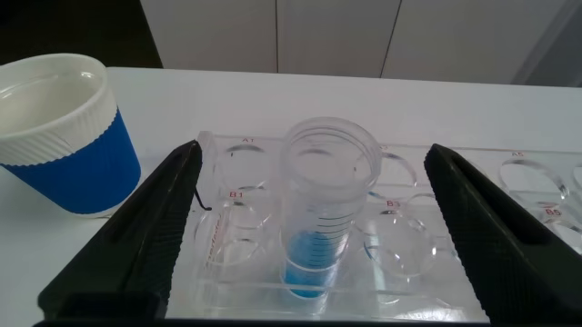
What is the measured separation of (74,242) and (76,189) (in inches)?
1.72

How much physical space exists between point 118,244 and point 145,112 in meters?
0.243

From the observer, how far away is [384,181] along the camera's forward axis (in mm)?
222

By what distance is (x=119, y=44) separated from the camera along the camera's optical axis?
194.6 cm

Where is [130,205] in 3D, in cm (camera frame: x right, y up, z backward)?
(-4.3, -1.2, -8.1)

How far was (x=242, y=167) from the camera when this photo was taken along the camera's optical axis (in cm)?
16.0

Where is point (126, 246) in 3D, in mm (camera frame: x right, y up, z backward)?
(-38, -20, -71)

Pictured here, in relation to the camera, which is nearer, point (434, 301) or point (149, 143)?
point (434, 301)

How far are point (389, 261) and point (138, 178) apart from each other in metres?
0.187

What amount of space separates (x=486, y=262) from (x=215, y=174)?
0.402ft

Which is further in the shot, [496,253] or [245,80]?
[245,80]

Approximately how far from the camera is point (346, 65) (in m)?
1.110

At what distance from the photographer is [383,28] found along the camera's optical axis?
998 mm

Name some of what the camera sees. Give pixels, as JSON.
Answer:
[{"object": "blue band", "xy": [89, 173]}]

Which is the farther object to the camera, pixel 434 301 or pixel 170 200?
pixel 434 301

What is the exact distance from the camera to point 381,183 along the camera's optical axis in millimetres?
219

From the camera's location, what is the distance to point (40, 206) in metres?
0.213

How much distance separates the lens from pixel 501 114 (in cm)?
28.0
